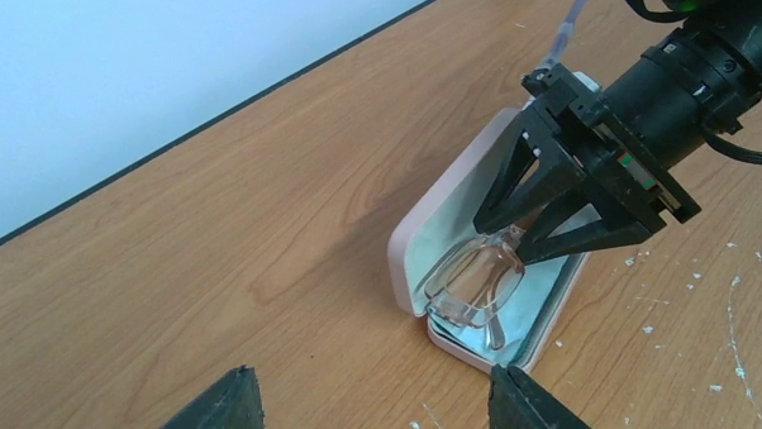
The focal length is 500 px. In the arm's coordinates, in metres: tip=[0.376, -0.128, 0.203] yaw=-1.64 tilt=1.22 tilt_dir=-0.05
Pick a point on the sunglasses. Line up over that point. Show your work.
Sunglasses: pixel (476, 282)
Going straight down, the gripper lands: below the picture
Error right in the picture ≈ 0.061 m
Error up in the picture ≈ 0.165 m
Picture right, in the arm's axes = (cos(yaw), sin(yaw)) = (cos(-1.64), sin(-1.64)) = (-0.069, -0.998)
Picture up, in the arm's axes = (-sin(yaw), cos(yaw)) = (0.998, -0.069)
Move = error right * picture right + error up * picture up = 0.061 * (-0.069, -0.998) + 0.165 * (0.998, -0.069) = (0.160, -0.072) m
New position = tip + move = (0.376, -0.128) + (0.160, -0.072) = (0.536, -0.200) m
Length of the move = sqrt(0.160^2 + (-0.072)^2) = 0.175 m
Already lined up (within 0.02 m)? 0.175 >= 0.02, so no
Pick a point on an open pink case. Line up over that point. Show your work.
Open pink case: pixel (409, 244)
Going straight down, the gripper lands: below the picture
Error right in the picture ≈ 0.014 m
Error up in the picture ≈ 0.141 m
Picture right, in the arm's axes = (cos(yaw), sin(yaw)) = (cos(-1.64), sin(-1.64)) = (-0.069, -0.998)
Picture up, in the arm's axes = (-sin(yaw), cos(yaw)) = (0.998, -0.069)
Move = error right * picture right + error up * picture up = 0.014 * (-0.069, -0.998) + 0.141 * (0.998, -0.069) = (0.140, -0.024) m
New position = tip + move = (0.376, -0.128) + (0.140, -0.024) = (0.516, -0.152) m
Length of the move = sqrt(0.140^2 + (-0.024)^2) = 0.142 m
Already lined up (within 0.02 m)? 0.142 >= 0.02, so no
